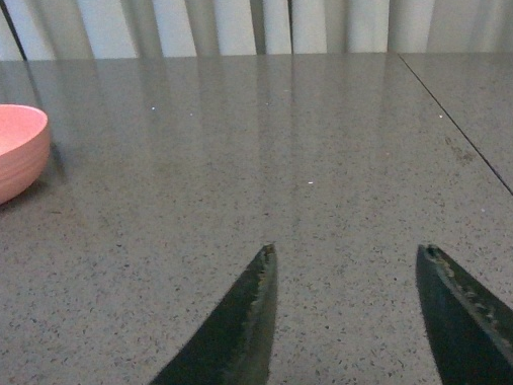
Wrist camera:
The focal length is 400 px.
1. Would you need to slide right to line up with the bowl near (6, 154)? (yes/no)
No.
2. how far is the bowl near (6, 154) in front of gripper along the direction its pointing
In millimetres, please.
183 mm.
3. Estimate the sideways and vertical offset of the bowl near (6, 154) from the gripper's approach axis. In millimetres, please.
Left 226 mm, then down 72 mm.
